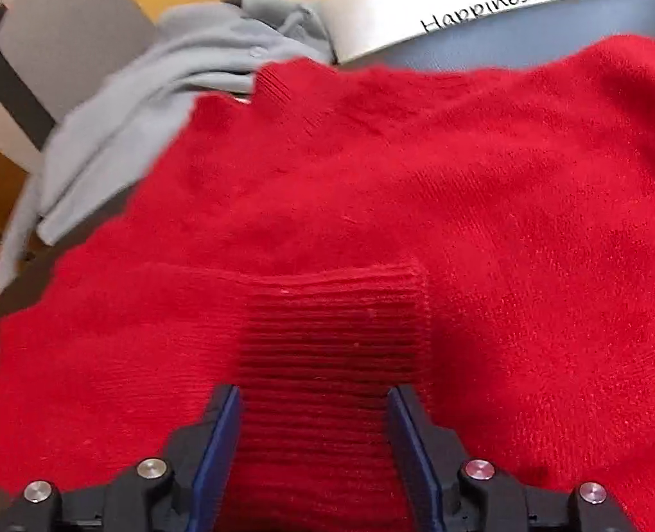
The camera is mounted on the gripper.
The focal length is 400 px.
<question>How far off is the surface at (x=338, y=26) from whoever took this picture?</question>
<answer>51.5 cm.</answer>
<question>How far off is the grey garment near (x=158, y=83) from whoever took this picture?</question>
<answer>53.3 cm.</answer>
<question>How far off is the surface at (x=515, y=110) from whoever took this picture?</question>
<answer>15.2 cm.</answer>
